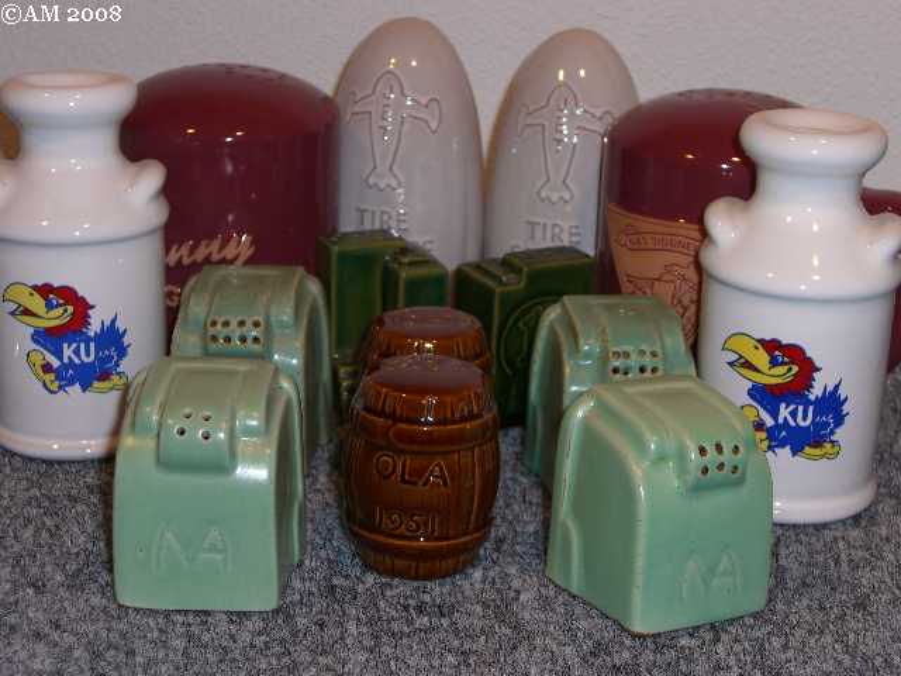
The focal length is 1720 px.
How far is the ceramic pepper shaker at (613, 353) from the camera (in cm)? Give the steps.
Edge pixels: (550, 306), (550, 487)
True size ≈ 5.9 cm
Size in the image = 487 - 306 = 181 px
Distance from the camera = focal length × true size / size in the image = 1720 × 5.9 / 181 = 56.1 cm
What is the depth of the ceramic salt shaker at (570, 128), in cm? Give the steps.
Edge pixels: (588, 29), (527, 248)
True size ≈ 9.4 cm
Size in the image = √((588 - 527)² + (248 - 29)²) = 227 px
Distance from the camera = focal length × true size / size in the image = 1720 × 9.4 / 227 = 71.2 cm
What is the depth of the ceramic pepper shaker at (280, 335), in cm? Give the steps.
Edge pixels: (307, 272), (307, 462)
True size ≈ 6.3 cm
Size in the image = 462 - 272 = 190 px
Distance from the camera = focal length × true size / size in the image = 1720 × 6.3 / 190 = 57.0 cm
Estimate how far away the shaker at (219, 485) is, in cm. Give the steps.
Edge pixels: (208, 358), (208, 610)
True size ≈ 7.0 cm
Size in the image = 610 - 358 = 252 px
Distance from the camera = focal length × true size / size in the image = 1720 × 7.0 / 252 = 47.8 cm
